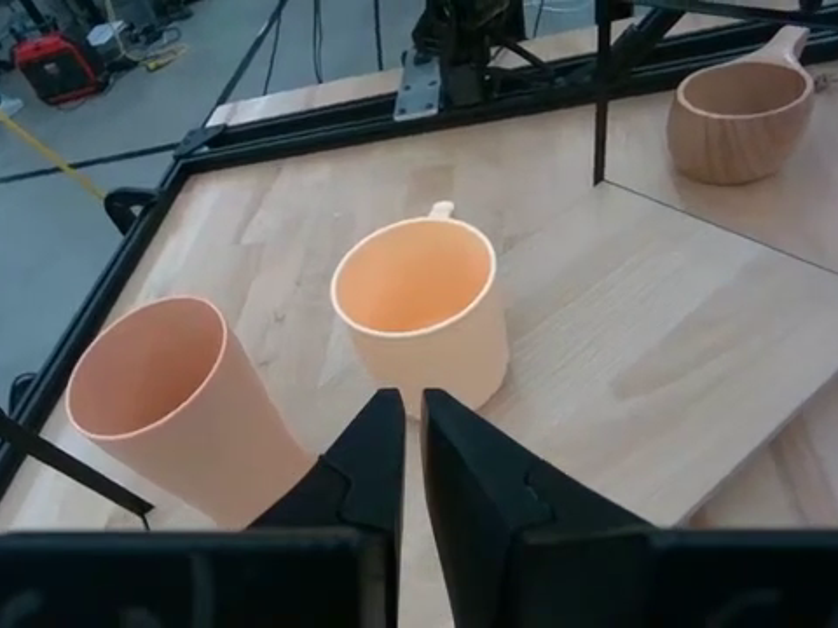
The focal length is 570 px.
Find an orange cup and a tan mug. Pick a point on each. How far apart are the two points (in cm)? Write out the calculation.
Orange cup: at (219, 443), depth: about 24.4 cm
Tan mug: at (416, 295), depth: about 34.0 cm
Difference across the image: about 11.7 cm
Depth difference = 34.0 - 24.4 = 9.6 cm
Total distance = sqrt(difference across the image^2 + depth difference^2) = sqrt(11.7^2 + 9.6^2) = 15.1 cm
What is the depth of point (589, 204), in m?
0.416
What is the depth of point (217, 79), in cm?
340.0
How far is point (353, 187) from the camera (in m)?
0.601
